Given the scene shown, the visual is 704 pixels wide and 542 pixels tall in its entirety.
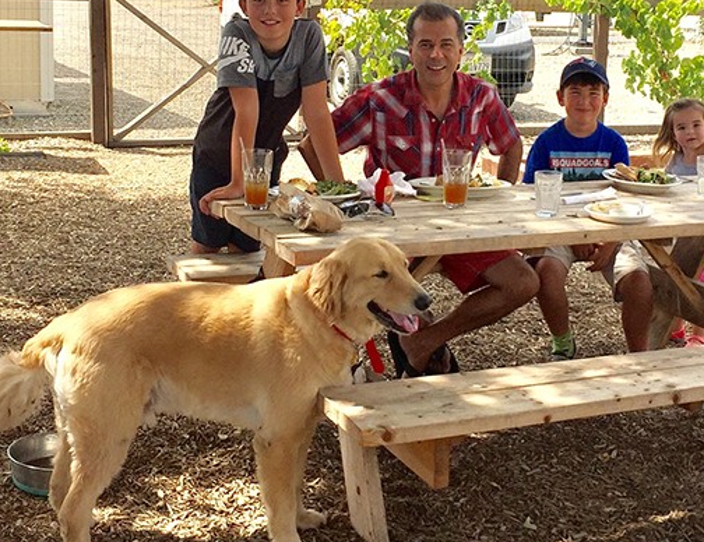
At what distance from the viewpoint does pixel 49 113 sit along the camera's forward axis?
13.0 m

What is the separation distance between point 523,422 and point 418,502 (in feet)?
2.38

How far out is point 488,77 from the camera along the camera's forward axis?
1077cm

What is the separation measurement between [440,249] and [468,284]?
77 centimetres

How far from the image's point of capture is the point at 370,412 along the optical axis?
11.1 feet

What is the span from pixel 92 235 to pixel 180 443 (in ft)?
11.2

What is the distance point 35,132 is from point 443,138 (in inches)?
291

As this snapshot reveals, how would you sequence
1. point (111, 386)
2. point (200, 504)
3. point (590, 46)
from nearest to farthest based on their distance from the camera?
point (111, 386) < point (200, 504) < point (590, 46)

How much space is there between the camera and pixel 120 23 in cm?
2394

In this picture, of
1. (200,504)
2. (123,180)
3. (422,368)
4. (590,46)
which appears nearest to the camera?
(200,504)

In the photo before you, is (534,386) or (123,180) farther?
(123,180)

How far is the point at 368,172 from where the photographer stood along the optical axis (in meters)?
5.04

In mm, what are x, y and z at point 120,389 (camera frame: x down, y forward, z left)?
(324, 3375, 635)

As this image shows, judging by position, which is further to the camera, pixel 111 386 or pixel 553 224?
pixel 553 224

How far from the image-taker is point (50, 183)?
9.18 meters

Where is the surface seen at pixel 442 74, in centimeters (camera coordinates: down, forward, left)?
(-78, 484, -36)

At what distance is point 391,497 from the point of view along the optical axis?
161 inches

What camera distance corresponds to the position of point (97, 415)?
337 centimetres

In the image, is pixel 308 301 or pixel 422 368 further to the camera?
pixel 422 368

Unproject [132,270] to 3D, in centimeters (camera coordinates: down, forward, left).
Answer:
(0, 682, 122)

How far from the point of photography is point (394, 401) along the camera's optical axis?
3491mm

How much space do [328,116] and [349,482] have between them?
1.56 m

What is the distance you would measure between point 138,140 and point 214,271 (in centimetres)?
695
